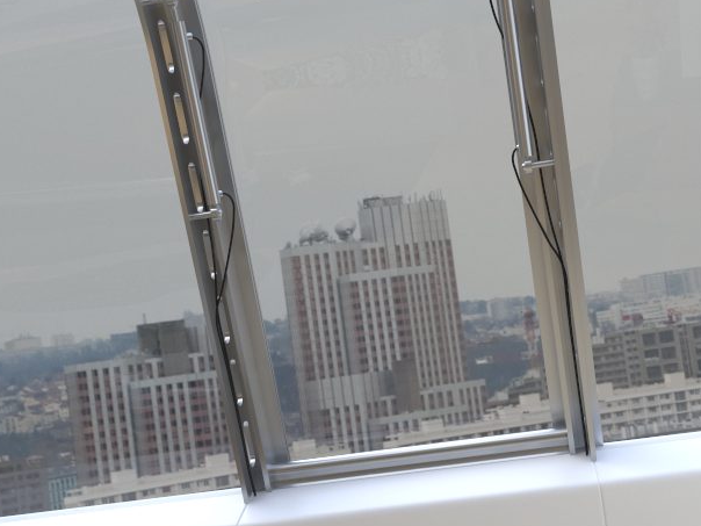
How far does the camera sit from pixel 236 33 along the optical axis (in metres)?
4.49

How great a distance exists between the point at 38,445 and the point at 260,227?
155 cm

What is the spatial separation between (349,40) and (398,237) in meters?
0.87

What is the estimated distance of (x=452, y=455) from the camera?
456 centimetres

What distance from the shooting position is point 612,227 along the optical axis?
4443 mm

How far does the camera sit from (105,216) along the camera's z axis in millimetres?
4724

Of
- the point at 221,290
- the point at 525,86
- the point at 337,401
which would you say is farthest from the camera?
the point at 337,401

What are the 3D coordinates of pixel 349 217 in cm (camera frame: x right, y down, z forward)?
(0, -20, 459)

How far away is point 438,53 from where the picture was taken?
4.40m

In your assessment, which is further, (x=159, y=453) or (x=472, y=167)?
(x=159, y=453)

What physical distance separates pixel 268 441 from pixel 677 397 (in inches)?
73.7

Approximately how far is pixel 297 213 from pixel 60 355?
1328 mm

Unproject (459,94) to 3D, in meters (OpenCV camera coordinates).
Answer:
(0.47, -0.72, 4.42)

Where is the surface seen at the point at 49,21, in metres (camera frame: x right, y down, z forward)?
(-1.28, -1.03, 4.54)

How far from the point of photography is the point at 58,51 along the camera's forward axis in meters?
4.59

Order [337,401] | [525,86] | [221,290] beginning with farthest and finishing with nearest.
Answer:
[337,401], [221,290], [525,86]

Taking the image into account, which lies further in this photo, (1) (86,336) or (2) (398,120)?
(1) (86,336)

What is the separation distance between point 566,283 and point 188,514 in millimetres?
1947

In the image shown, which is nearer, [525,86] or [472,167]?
[525,86]

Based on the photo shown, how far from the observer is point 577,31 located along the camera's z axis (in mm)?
4309

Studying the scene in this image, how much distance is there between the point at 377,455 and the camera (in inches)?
182

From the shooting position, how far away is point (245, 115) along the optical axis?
455 centimetres

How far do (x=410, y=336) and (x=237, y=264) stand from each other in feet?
2.76
